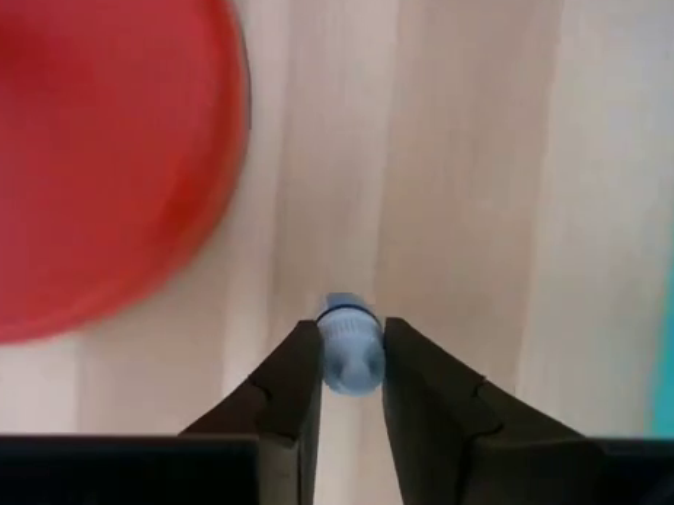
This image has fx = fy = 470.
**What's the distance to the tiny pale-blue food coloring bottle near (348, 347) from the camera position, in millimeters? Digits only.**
106

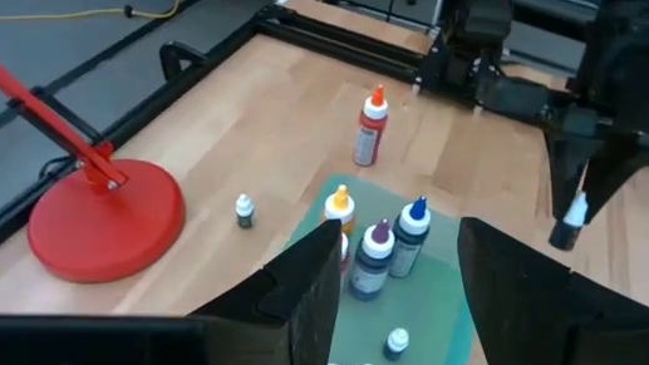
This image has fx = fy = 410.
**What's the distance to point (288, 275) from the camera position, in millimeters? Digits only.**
74

